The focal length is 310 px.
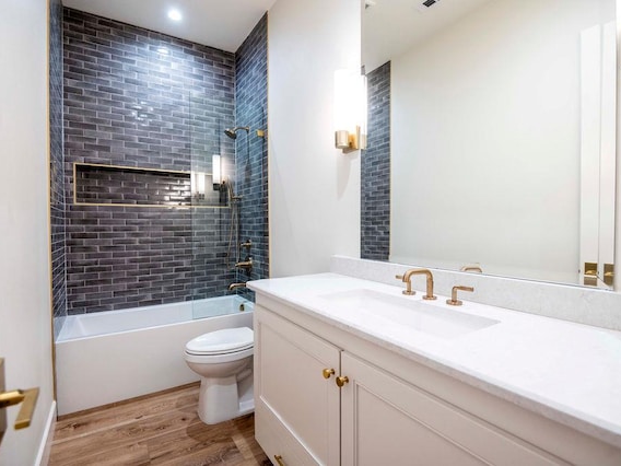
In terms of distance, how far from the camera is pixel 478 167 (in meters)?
1.29

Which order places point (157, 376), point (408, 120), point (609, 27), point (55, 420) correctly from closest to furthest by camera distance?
point (609, 27)
point (408, 120)
point (55, 420)
point (157, 376)

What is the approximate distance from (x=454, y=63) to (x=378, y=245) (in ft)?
3.06

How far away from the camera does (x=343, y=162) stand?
1.92 m

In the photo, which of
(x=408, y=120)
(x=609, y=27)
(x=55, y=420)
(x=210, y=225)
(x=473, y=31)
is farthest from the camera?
(x=210, y=225)

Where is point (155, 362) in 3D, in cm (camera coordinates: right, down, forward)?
(-121, 101, 243)

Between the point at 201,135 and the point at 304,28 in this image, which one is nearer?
the point at 304,28

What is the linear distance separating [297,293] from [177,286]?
2.20 meters

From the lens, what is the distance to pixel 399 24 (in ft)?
5.20

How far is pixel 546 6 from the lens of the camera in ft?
3.46

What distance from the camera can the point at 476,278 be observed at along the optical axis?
3.96 feet

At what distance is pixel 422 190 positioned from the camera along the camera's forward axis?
60.5 inches

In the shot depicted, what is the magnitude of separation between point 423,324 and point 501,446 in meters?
0.61

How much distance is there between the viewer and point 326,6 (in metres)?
2.01

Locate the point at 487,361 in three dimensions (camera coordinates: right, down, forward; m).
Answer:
(0.39, 0.28, 0.68)

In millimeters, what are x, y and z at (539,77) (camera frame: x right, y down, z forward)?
(807, -549, 1082)

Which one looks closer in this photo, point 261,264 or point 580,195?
point 580,195

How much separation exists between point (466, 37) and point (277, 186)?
1648mm

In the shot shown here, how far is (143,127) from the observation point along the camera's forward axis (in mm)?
3009

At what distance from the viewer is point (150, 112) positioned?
303 cm

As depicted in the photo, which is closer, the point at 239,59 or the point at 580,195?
the point at 580,195

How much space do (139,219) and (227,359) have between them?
179 centimetres

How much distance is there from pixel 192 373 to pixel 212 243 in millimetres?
1126
